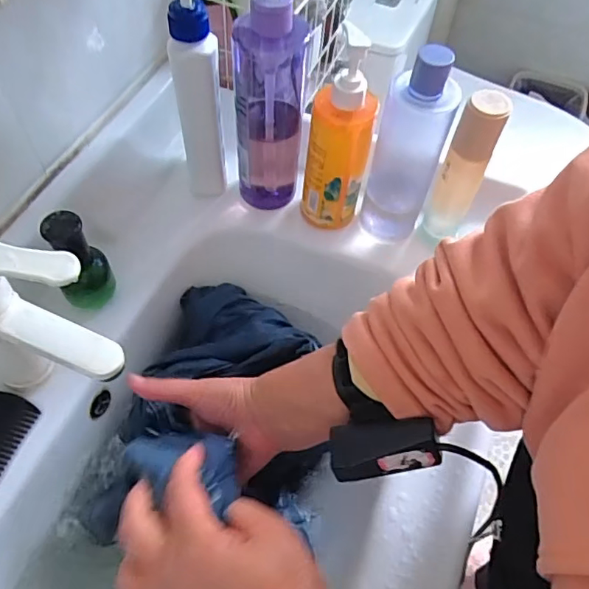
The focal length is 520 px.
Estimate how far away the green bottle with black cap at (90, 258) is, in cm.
48.6
